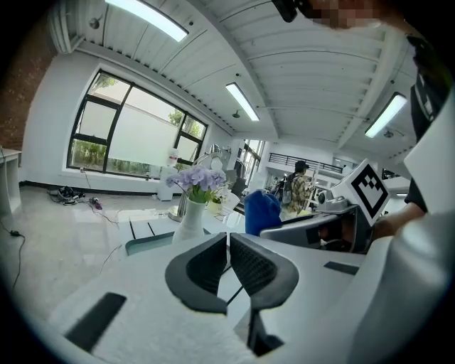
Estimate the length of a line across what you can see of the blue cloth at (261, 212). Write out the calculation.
Real span ≈ 5.3 cm
Edge pixels: (244, 213), (279, 212)
Span in pixels = √((279 - 244)² + (213 - 212)²) = 35 px
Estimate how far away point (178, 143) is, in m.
3.00
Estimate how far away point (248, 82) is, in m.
1.62
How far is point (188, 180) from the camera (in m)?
0.28
